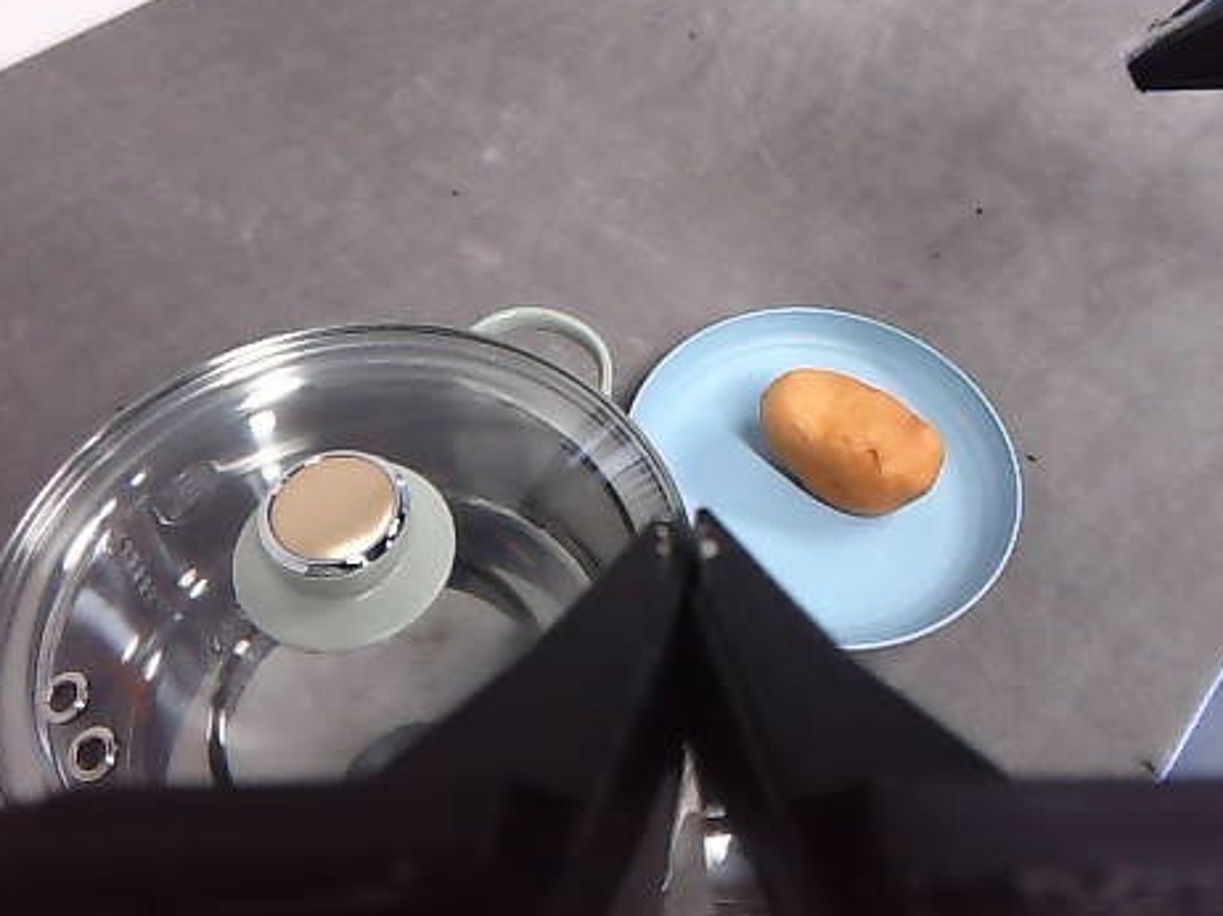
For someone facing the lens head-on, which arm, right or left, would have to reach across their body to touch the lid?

left

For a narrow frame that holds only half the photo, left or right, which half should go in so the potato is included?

right

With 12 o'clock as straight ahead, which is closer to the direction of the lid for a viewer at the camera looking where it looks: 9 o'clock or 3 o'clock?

9 o'clock

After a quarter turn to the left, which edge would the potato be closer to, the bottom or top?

top

